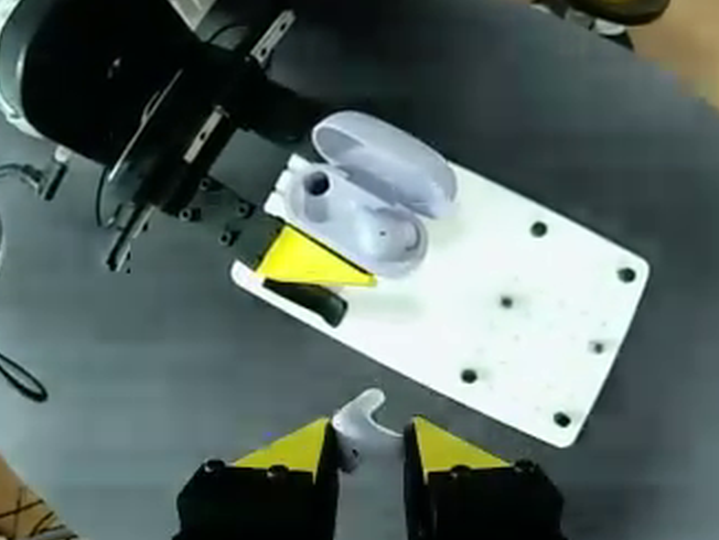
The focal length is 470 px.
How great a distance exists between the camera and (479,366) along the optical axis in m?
0.330

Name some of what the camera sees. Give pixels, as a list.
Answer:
- white earbud (356, 424)

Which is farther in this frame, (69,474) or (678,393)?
(69,474)

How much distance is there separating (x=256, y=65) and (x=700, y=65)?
1473 mm

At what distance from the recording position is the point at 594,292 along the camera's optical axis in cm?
32.3

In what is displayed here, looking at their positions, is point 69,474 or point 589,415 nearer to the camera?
point 589,415

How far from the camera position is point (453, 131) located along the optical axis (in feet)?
1.180

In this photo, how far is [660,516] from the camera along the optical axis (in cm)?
29.7

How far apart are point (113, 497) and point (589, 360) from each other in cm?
44.1

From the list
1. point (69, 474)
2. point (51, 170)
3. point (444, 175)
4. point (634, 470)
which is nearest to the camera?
point (444, 175)

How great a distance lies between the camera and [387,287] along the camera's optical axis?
34.6cm

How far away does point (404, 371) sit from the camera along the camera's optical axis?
0.338 metres

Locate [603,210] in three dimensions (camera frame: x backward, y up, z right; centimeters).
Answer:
(-33.5, 4.7, 19.4)

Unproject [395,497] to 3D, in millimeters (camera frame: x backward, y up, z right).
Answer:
(-334, -178, 26)

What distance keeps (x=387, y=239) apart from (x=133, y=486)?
14.98 inches

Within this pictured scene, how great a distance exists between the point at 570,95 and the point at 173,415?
1.428 ft

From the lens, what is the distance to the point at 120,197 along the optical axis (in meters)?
0.168

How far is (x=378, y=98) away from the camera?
0.372 metres
